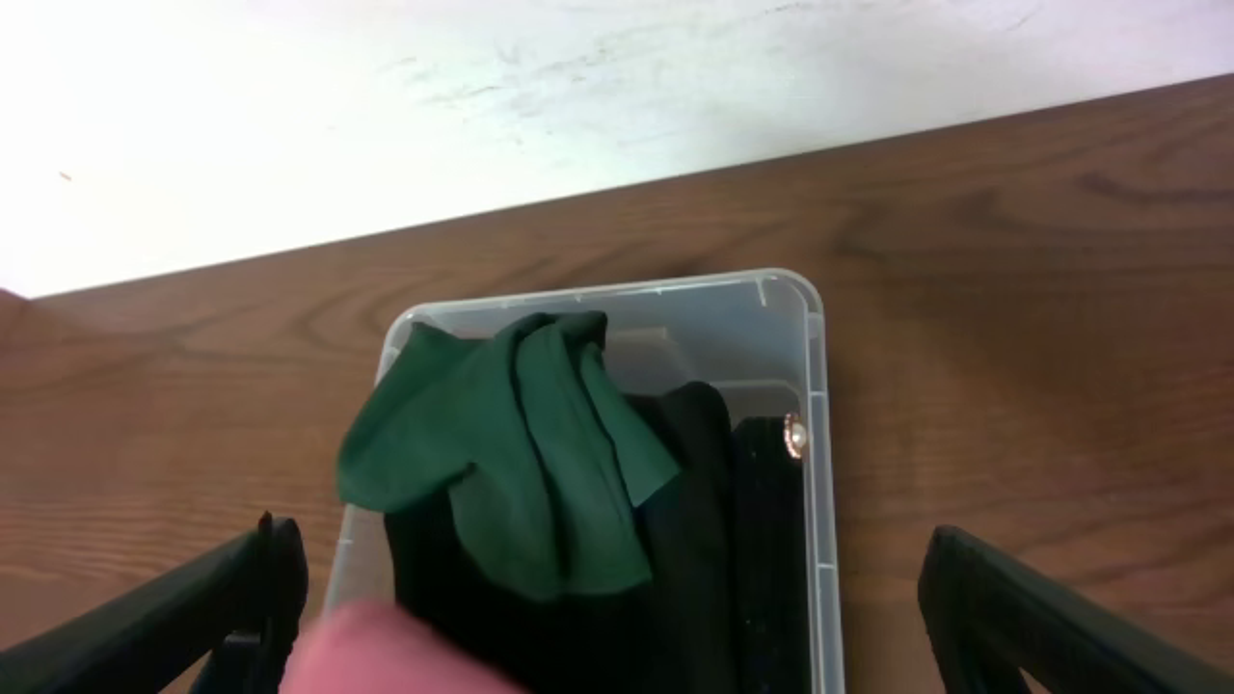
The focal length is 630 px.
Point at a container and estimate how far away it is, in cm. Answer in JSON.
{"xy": [722, 328], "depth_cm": 40.6}
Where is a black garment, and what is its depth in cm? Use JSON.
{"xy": [768, 498], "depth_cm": 31.3}
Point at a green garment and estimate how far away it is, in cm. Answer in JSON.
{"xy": [498, 421], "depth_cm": 32.1}
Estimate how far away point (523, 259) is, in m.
0.58
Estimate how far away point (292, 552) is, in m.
0.09
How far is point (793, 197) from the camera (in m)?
0.51
